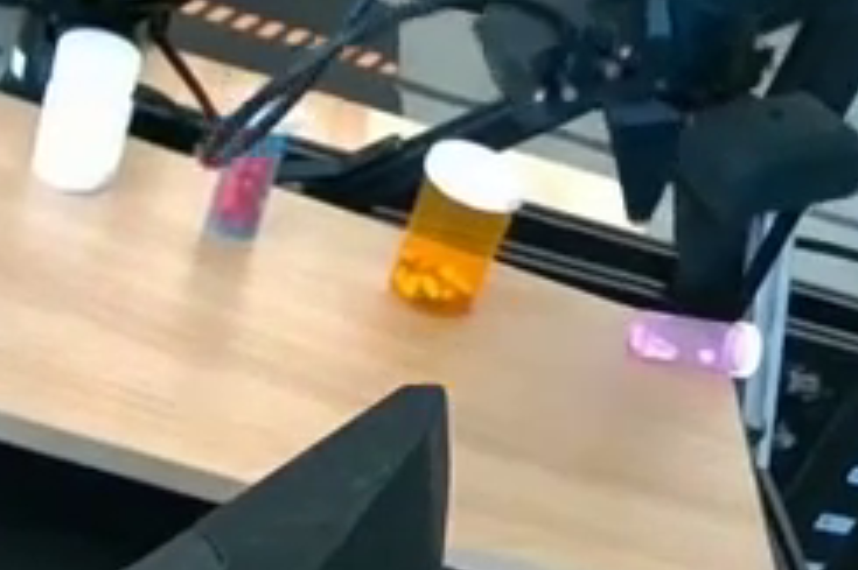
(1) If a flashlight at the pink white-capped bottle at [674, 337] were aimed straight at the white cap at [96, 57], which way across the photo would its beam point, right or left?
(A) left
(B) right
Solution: (A) left
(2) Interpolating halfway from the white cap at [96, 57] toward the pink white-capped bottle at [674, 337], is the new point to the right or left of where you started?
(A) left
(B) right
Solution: (B) right
